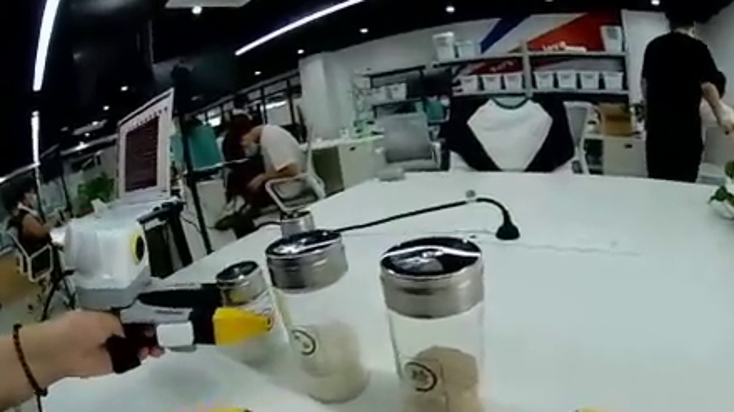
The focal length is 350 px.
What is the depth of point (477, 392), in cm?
19.9
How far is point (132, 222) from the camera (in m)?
0.234
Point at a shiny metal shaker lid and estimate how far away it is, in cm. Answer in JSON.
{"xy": [434, 274], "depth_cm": 16.2}
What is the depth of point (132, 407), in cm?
23.1
